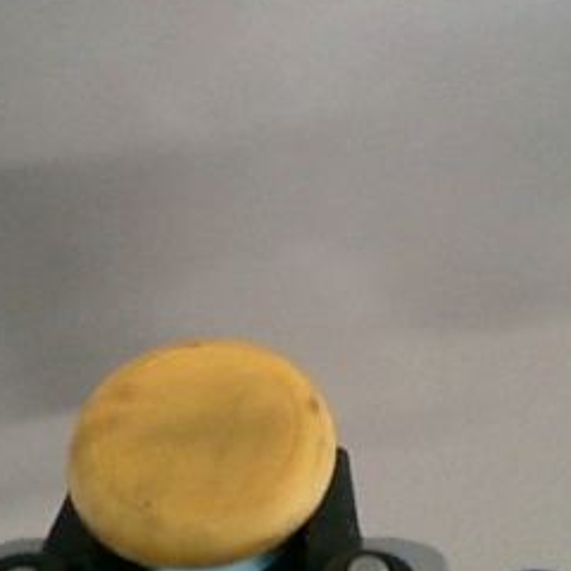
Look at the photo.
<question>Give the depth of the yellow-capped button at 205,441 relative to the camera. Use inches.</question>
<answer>That's 5.2 in.</answer>
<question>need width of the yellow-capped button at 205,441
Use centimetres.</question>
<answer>Roughly 3.8 cm.</answer>
